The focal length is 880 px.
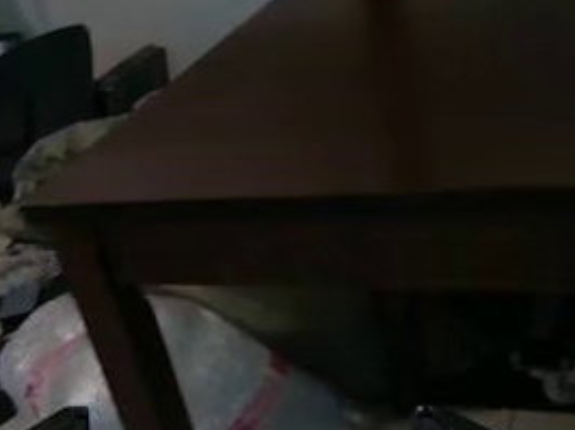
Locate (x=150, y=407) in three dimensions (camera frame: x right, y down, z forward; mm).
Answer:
(-98, 139, 623)

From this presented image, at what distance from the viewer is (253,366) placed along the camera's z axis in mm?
1164

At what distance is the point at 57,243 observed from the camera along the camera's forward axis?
0.562 m

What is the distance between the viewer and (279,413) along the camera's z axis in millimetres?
1162

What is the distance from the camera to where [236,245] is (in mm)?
502

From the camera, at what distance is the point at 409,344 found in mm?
1294

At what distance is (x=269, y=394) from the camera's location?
3.806 feet

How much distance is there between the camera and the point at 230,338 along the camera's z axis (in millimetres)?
1168

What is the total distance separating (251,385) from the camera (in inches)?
45.18

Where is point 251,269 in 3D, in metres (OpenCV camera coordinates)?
(-0.021, 0.032, 0.508)

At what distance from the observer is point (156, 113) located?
674 millimetres
